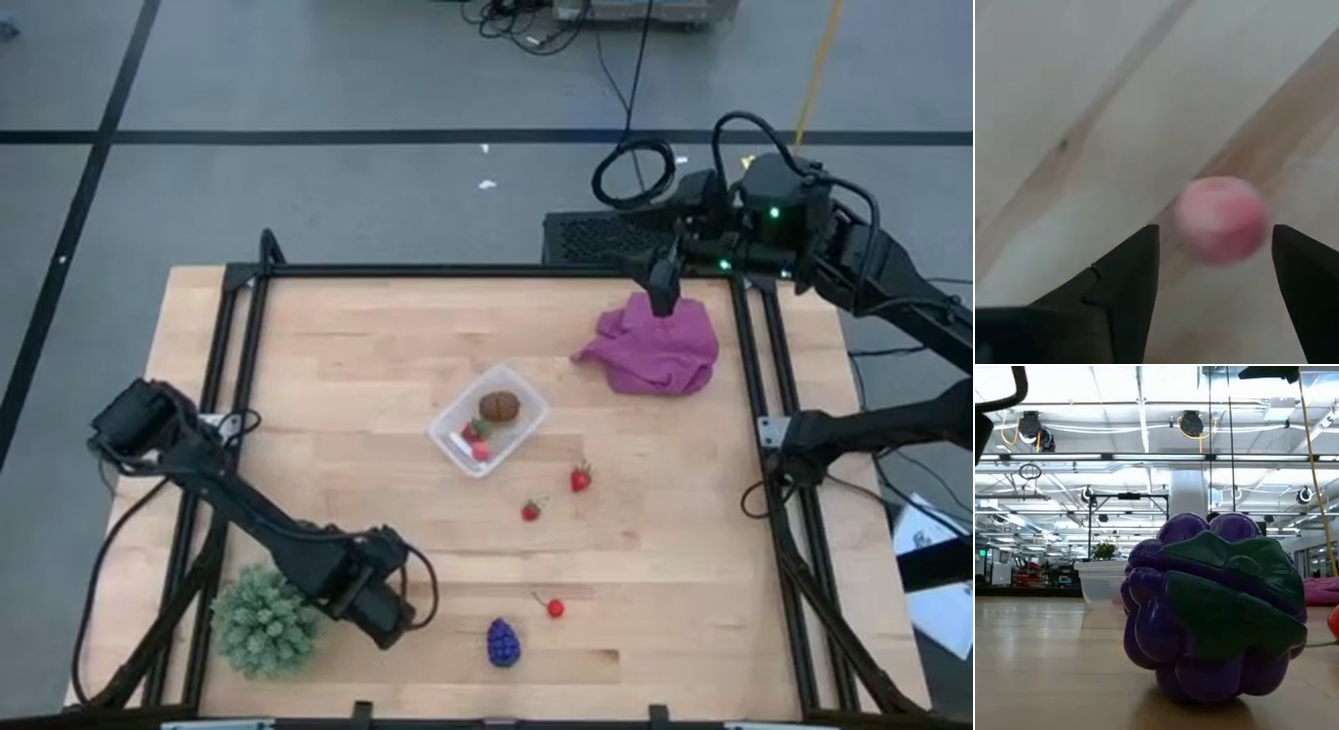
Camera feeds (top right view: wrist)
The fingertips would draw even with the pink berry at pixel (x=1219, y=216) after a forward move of 1.5 cm.
